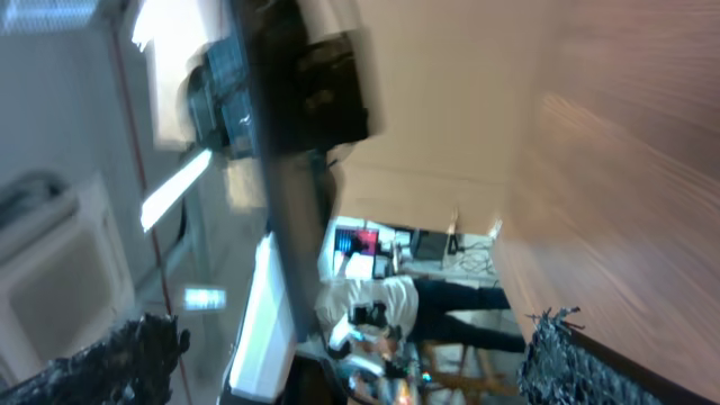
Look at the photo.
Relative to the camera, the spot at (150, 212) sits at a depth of 346.0 cm.
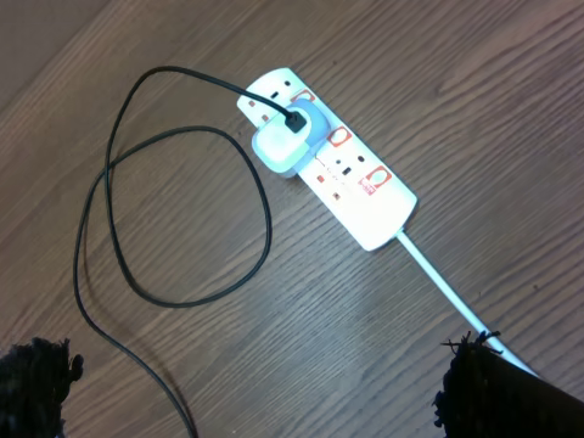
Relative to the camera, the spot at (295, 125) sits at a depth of 34.6 cm.
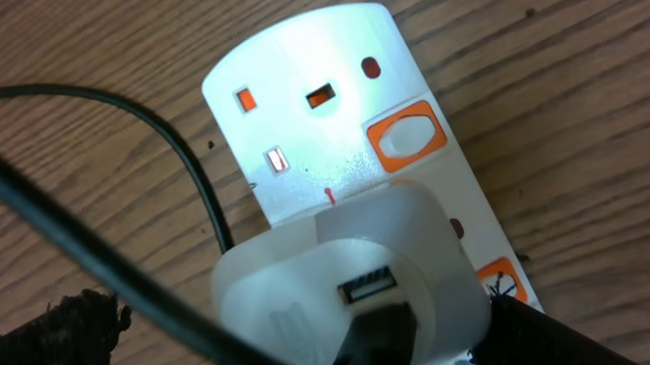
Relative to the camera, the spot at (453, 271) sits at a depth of 8.6 cm.
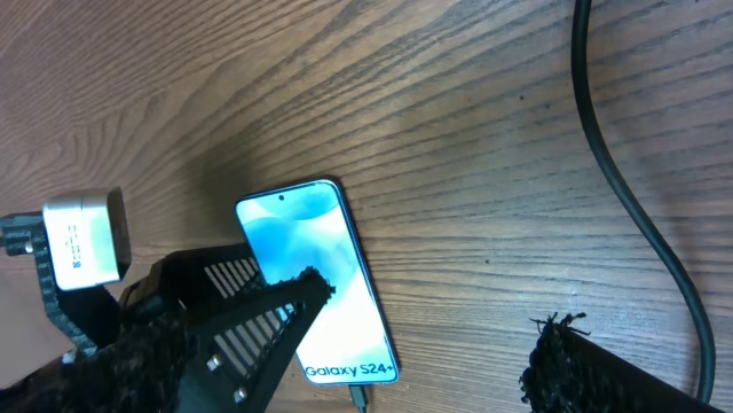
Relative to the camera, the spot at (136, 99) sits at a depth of 28.5 cm.
